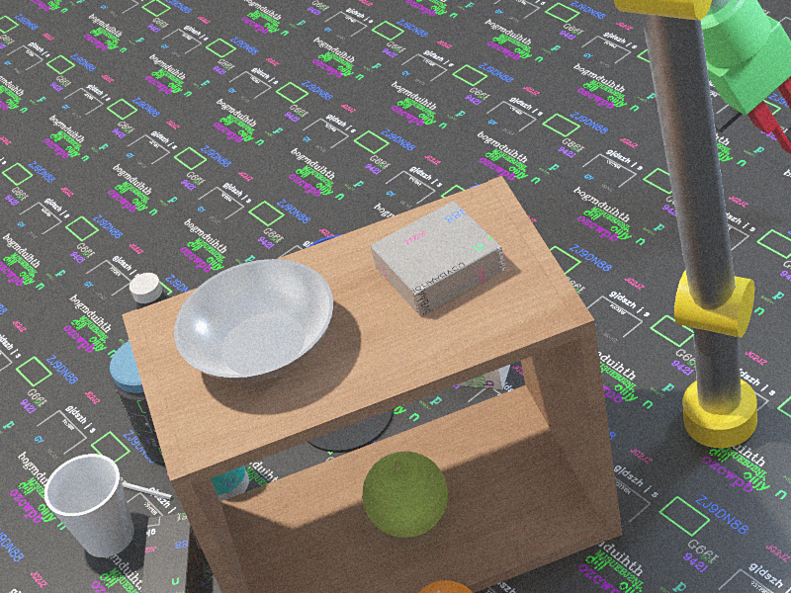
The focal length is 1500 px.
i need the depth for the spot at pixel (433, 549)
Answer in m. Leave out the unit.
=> 1.38
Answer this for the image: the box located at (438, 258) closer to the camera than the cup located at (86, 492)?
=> yes
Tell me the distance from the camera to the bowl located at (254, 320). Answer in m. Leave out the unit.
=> 1.24
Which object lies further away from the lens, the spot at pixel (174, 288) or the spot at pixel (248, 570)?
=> spot at pixel (174, 288)
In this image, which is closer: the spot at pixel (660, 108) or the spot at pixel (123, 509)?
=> spot at pixel (660, 108)
